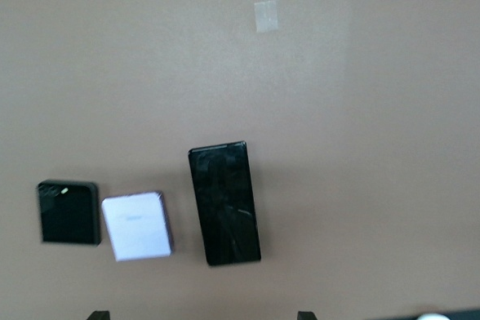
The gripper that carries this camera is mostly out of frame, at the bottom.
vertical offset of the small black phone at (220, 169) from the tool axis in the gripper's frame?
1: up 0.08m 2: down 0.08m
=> 1
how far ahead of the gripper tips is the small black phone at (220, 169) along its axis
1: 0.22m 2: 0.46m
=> 1
